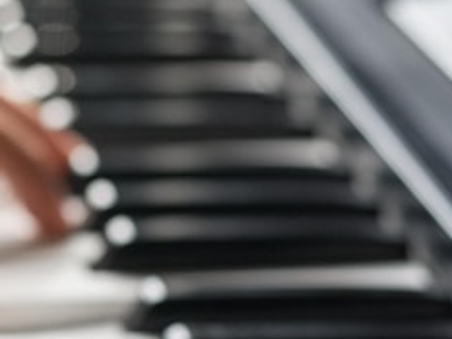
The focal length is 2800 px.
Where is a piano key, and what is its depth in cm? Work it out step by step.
Pixel: (243, 241)
Endpoints: (107, 245), (402, 241)
Apparent span = √((402 - 107)² + (245 - 241)²) = 295 px
Physical span ≈ 8.3 cm
Depth = focal length · physical span / apparent span = 2800 · 8.3 / 295 = 78.8 cm
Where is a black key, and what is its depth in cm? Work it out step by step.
Pixel: (282, 305)
Endpoints: (130, 312), (449, 301)
Apparent span = √((449 - 130)² + (312 - 301)²) = 319 px
Physical span ≈ 8.6 cm
Depth = focal length · physical span / apparent span = 2800 · 8.6 / 319 = 75.5 cm
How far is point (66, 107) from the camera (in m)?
0.871
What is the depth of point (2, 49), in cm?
92.0
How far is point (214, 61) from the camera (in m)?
0.908
